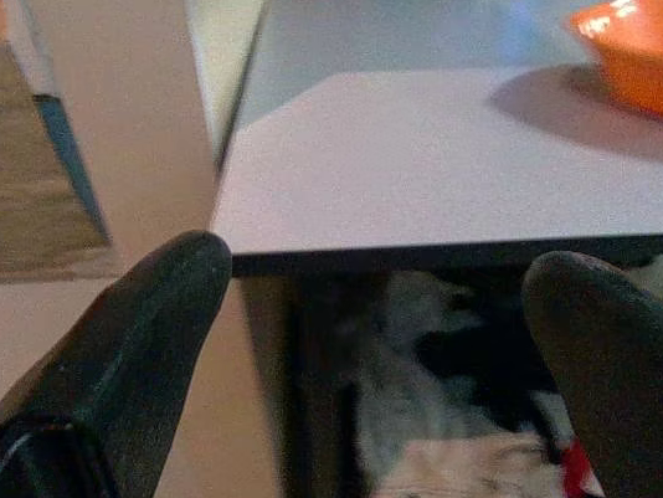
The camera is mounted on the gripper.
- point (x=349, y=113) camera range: 36.6 centimetres.
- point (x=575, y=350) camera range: 8.7 centimetres.
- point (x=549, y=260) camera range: 9.8 centimetres.
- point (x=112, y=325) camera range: 6.8 centimetres.
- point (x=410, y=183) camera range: 29.0 centimetres.
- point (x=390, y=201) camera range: 27.4 centimetres.
